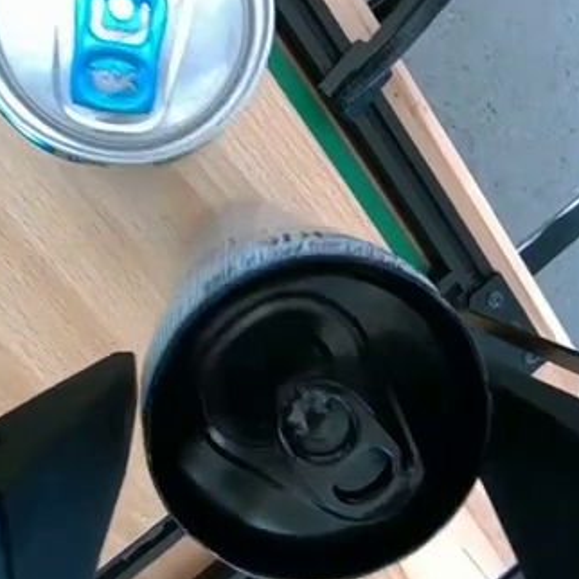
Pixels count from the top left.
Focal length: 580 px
i need the depth for the black-topped can near (x=311, y=412)
No need to be exact. Tell me briefly.
=> About 8 cm.
